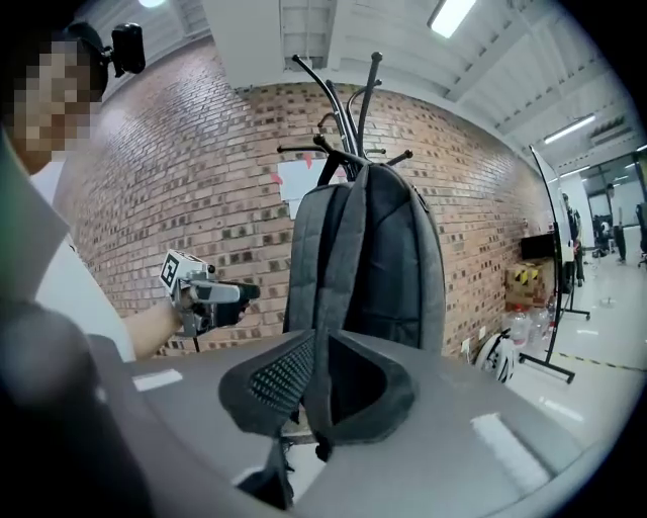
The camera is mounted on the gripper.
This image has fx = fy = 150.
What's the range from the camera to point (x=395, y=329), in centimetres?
14.0 centimetres
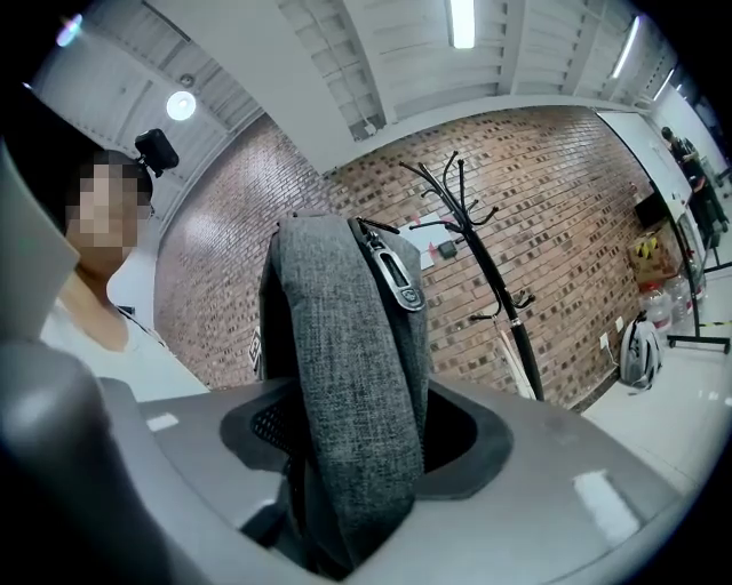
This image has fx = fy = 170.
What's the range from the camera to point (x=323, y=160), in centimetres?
120.4 centimetres
